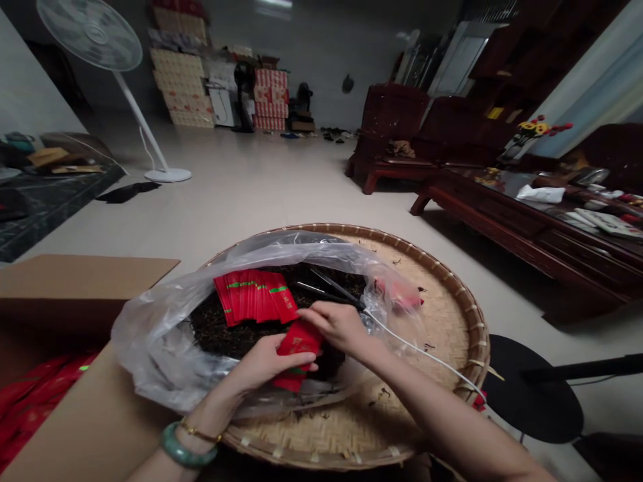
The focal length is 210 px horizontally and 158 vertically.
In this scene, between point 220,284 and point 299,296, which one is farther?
point 299,296

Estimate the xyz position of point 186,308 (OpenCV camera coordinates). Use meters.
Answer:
(-0.240, 0.159, 0.381)

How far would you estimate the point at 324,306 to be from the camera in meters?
0.31

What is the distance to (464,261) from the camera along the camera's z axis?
135.7 centimetres

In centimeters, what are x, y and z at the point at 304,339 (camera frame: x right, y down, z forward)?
(-2.6, 19.7, 31.7)

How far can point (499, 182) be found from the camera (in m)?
2.58

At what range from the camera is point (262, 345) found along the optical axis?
0.31 metres

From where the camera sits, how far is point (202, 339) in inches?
14.20

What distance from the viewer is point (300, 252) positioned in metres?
0.42

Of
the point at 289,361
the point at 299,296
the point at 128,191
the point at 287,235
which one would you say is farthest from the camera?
the point at 128,191

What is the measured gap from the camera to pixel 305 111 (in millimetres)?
4434

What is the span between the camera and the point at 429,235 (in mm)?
1511

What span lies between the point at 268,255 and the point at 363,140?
87.42 inches

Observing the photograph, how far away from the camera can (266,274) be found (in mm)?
463

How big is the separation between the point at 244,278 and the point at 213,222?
111.0 centimetres

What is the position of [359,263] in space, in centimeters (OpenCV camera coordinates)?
(8.2, 6.3, 44.3)

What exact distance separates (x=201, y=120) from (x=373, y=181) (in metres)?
3.36

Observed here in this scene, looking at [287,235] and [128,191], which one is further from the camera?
[128,191]

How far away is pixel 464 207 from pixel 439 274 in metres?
1.07

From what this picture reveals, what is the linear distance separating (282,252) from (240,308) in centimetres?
15.4

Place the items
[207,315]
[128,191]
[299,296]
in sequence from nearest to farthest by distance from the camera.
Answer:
[207,315], [299,296], [128,191]

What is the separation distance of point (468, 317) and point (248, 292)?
0.51m
